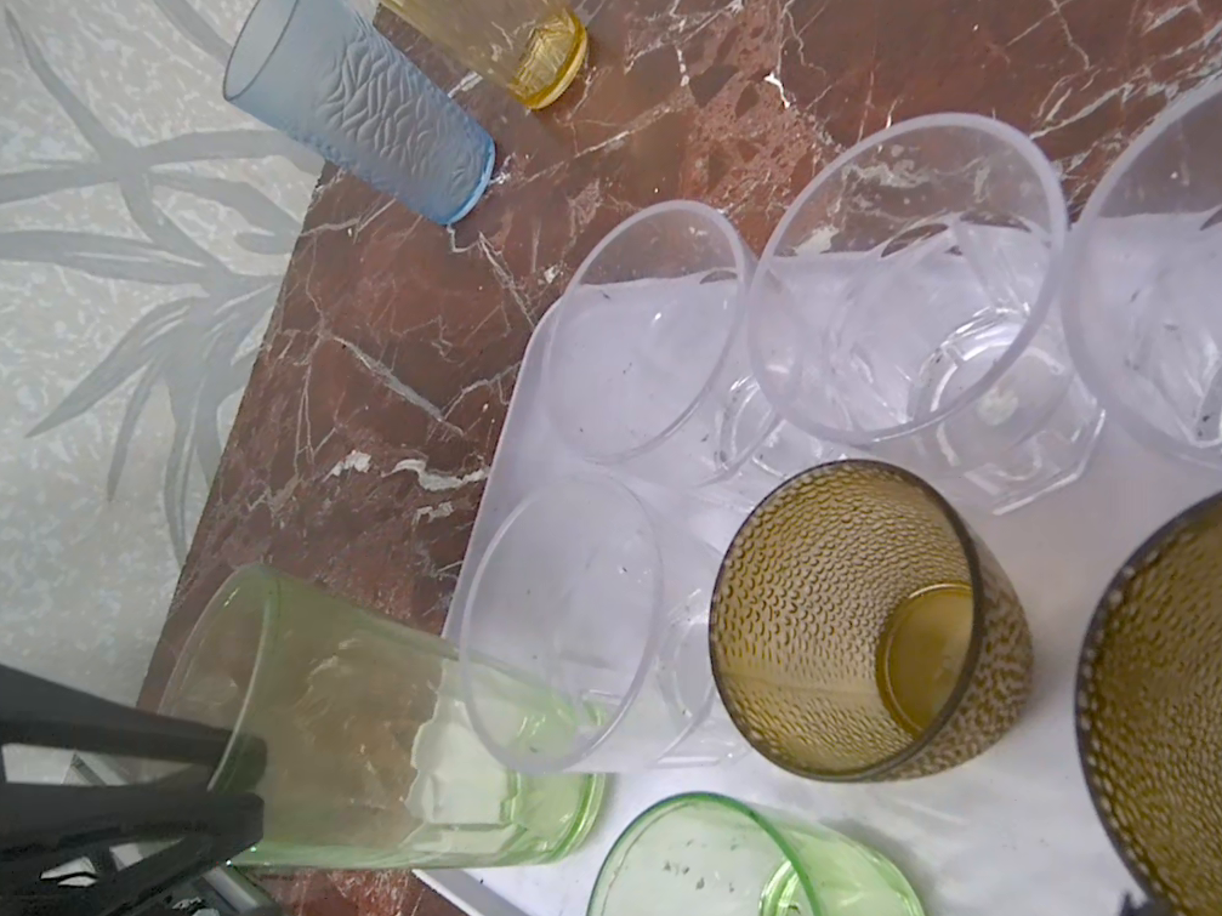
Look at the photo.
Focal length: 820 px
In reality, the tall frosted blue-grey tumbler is 7.2 centimeters wide.
